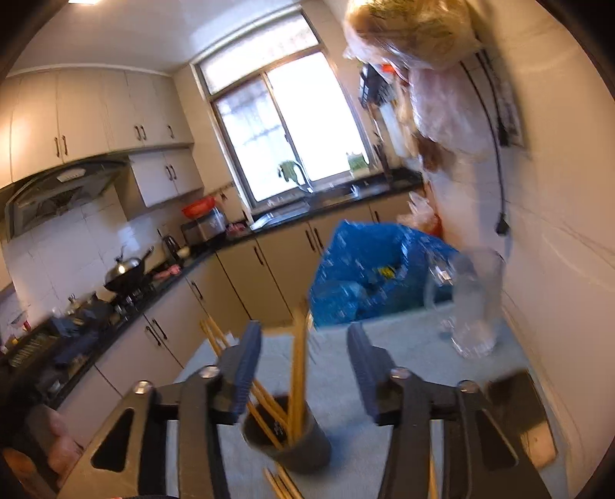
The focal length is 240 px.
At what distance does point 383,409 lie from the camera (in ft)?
0.208

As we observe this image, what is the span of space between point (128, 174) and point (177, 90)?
1.109 metres

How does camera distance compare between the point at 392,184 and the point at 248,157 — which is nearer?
the point at 392,184

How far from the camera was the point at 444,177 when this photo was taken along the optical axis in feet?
2.471

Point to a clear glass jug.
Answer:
(469, 303)

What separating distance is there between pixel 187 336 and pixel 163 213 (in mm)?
1191

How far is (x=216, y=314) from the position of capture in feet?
4.875

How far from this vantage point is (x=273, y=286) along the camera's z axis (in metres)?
1.634

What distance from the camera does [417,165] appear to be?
3.645 feet

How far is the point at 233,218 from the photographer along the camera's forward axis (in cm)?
205.3

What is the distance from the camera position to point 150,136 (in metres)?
1.297

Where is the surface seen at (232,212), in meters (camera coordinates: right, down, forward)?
(-0.637, -0.471, 2.032)

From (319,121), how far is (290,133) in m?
0.266

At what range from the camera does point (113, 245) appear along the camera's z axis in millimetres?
1286

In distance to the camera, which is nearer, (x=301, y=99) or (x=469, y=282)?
(x=469, y=282)

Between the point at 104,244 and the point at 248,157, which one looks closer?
the point at 104,244

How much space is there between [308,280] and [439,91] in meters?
1.316

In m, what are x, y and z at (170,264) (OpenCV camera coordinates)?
(-1.021, -0.006, 1.608)
